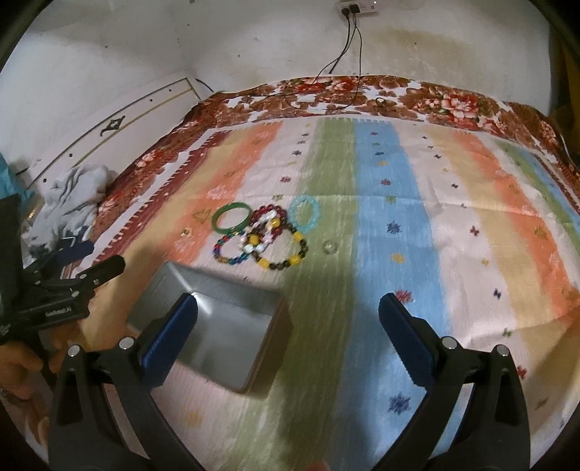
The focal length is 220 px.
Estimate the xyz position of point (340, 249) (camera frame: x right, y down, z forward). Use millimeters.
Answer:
(66, 20, 287)

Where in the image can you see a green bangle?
[231,219]

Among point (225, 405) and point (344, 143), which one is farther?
point (344, 143)

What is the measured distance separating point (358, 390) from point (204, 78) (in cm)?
146.8

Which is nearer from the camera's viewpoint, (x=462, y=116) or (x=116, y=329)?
(x=116, y=329)

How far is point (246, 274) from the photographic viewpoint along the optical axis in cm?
28.2

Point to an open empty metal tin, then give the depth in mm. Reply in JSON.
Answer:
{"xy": [214, 324], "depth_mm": 233}

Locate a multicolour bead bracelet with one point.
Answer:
(232,249)

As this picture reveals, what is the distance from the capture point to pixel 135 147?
740 mm

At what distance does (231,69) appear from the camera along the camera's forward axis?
37.00 inches

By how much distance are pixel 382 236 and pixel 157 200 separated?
484 millimetres

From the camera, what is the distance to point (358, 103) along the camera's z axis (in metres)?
0.71

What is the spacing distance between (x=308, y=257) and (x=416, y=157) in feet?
1.16

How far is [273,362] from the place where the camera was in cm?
19.3

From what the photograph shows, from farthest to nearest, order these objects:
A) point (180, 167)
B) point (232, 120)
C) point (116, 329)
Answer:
point (232, 120) → point (180, 167) → point (116, 329)

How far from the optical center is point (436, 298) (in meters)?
0.21

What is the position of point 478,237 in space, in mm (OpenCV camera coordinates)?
(289, 4, 251)

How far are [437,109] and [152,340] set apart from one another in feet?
3.24

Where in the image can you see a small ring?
(329, 247)

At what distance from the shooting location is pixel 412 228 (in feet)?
0.94

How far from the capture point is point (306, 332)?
217 millimetres
